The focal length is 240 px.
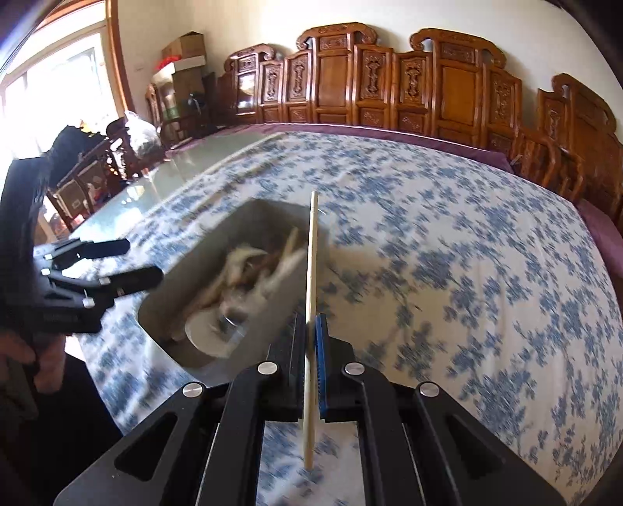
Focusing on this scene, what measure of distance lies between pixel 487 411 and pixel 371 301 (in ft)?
0.533

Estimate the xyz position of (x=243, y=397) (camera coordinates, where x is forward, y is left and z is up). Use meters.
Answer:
(0.063, 0.020, -0.041)

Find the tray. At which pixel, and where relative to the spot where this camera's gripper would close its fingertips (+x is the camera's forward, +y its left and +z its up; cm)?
(203, 265), offset (13.0, 12.5, 3.4)

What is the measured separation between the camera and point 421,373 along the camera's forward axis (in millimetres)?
174

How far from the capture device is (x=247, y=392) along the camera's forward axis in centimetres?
6.5

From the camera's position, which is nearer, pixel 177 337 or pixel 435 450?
pixel 435 450

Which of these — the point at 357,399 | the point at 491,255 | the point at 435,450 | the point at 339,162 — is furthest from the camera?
the point at 339,162

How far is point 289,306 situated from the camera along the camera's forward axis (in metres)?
0.221

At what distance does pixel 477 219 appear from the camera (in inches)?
12.31

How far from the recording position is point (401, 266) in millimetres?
263

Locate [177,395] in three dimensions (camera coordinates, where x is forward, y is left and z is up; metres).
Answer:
(0.060, 0.043, -0.043)

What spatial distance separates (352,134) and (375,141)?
20.83 inches

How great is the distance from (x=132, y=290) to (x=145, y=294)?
0.274ft

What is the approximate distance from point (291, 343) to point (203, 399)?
4.5cm

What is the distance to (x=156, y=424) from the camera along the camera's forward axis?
0.155ft

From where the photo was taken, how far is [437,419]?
52 mm

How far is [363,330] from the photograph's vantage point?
0.212m

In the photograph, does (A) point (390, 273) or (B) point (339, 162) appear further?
(B) point (339, 162)

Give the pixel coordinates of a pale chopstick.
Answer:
[312, 253]
